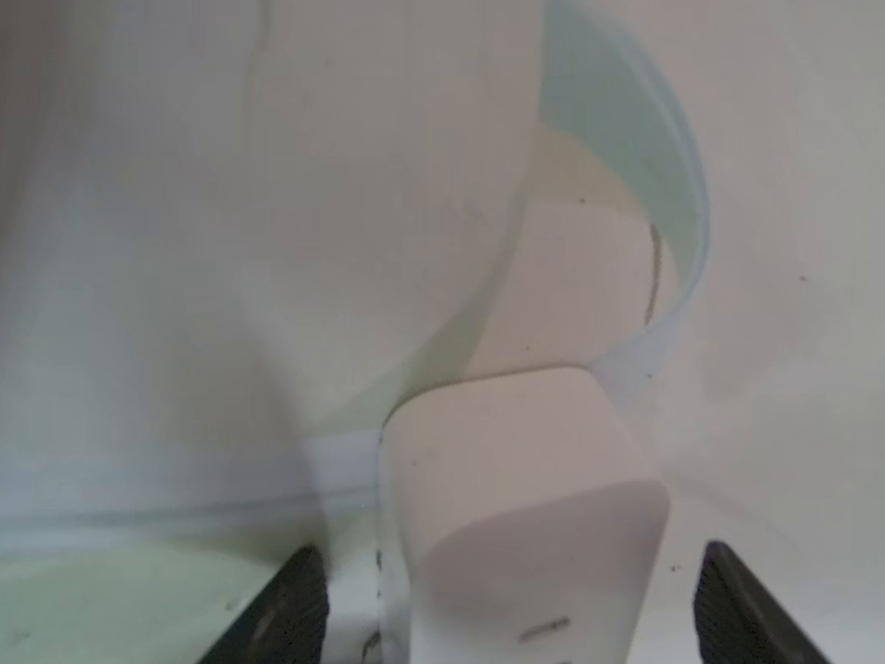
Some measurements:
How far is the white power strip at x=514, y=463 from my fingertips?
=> 0.03 m
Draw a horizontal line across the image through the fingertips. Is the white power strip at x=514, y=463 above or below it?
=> above
